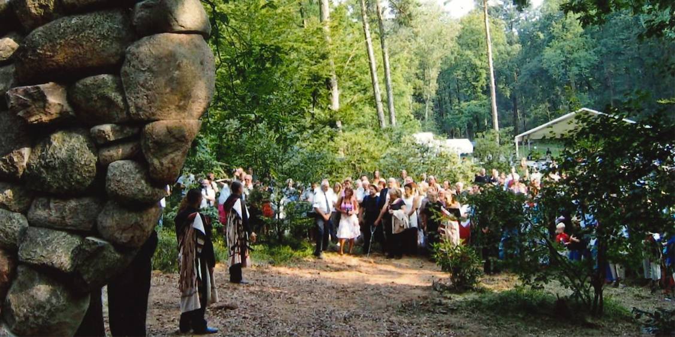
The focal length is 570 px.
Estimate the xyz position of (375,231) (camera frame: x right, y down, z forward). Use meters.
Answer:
(0.97, 1.60, 14.59)

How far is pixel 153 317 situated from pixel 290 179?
6754 mm

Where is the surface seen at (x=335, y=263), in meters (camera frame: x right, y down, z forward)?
(-0.06, 2.20, 13.33)

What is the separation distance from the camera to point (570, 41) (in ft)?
182

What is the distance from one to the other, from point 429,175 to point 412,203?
17.6 feet

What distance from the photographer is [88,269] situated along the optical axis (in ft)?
13.1

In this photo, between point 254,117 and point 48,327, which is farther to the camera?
point 254,117

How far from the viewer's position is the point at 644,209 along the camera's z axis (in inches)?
256

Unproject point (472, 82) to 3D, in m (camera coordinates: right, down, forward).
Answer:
(15.00, -9.49, 63.62)

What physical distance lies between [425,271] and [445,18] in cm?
5482

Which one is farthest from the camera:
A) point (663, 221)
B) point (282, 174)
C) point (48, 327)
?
point (282, 174)

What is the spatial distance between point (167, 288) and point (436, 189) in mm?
6817

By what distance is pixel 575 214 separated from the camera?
7.61 metres

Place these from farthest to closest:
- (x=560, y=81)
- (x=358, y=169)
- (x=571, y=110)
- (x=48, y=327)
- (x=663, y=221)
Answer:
1. (x=560, y=81)
2. (x=358, y=169)
3. (x=571, y=110)
4. (x=663, y=221)
5. (x=48, y=327)

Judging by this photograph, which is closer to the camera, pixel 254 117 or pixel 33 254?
pixel 33 254

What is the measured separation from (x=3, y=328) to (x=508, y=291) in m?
7.15

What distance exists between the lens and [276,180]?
13.9 metres

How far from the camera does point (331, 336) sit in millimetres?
7207

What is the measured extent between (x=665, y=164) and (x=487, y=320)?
3.07 m

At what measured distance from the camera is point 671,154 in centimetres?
628

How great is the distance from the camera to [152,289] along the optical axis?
9531 mm

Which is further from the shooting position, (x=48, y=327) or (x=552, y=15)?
(x=552, y=15)

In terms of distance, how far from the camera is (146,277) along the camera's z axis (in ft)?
17.6
